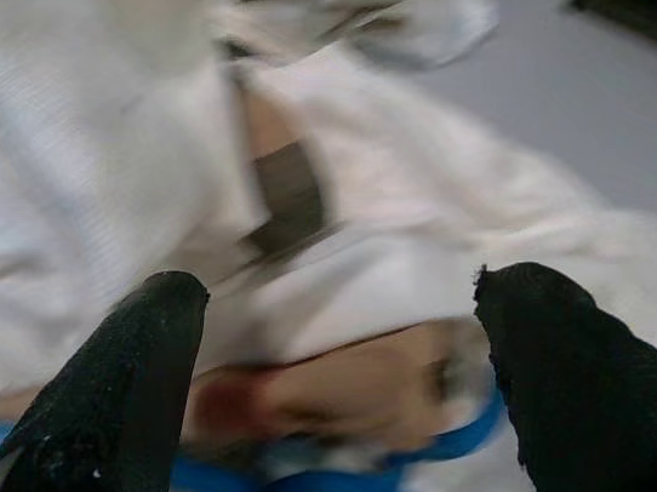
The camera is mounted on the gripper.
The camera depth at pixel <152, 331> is 7.6 cm.
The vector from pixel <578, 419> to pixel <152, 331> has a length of 6.5 cm.
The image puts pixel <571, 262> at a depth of 25.4 cm.
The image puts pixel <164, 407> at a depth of 7.5 cm.
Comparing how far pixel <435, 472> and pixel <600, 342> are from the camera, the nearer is pixel <600, 342>.
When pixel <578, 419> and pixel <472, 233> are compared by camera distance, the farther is pixel <472, 233>.
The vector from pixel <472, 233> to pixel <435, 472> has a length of 12.0 cm.
